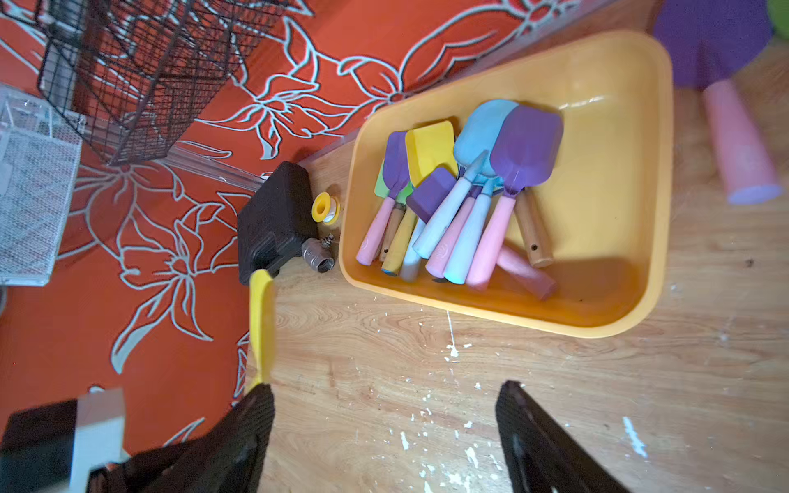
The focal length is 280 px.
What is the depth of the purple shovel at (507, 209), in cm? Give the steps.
Real size: about 18.7 cm
Edges: (488, 281), (536, 109)
Size in the image = sqrt((536 - 488)^2 + (281 - 109)^2) = 179 px
Depth = focal length * real size / size in the image = 280 * 18.7 / 179 = 29.3 cm
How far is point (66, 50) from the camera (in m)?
0.371
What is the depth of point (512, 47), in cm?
39.2
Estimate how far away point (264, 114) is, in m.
0.554
